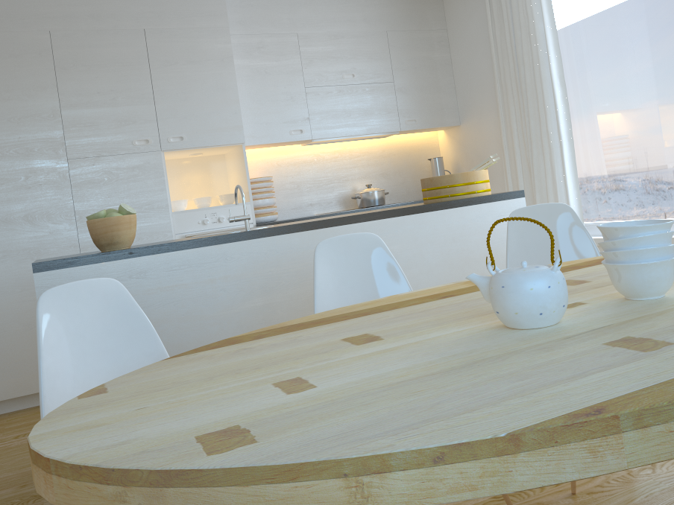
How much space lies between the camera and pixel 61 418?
1.10 m

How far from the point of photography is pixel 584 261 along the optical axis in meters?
2.07

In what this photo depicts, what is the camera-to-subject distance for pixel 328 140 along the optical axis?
5.25 metres

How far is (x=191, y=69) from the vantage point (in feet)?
15.1

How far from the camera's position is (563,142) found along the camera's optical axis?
4488 mm

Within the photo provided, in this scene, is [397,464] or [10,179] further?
[10,179]

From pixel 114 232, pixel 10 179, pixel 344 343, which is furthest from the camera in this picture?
pixel 10 179

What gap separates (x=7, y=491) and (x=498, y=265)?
8.16 ft

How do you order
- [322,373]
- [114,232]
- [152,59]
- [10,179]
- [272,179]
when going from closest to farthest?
[322,373]
[114,232]
[10,179]
[152,59]
[272,179]

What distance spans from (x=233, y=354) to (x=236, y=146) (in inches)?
141

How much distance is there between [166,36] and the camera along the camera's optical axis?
4525 mm

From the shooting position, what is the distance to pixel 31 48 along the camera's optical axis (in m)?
4.20

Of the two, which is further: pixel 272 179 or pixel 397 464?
pixel 272 179

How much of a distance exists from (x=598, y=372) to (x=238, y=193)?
431 centimetres

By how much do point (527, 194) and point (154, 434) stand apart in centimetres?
436

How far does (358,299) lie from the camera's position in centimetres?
233

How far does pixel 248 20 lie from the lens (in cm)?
495

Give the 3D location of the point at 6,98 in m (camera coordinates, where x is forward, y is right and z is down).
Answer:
(4.15, -2.10, -0.98)

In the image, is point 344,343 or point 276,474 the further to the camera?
point 344,343

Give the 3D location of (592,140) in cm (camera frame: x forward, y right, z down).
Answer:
(447, 175, -77)

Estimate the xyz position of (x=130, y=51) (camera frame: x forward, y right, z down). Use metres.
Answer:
(4.44, -1.41, -1.37)

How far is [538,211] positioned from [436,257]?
79cm

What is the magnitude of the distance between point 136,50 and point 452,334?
12.6ft
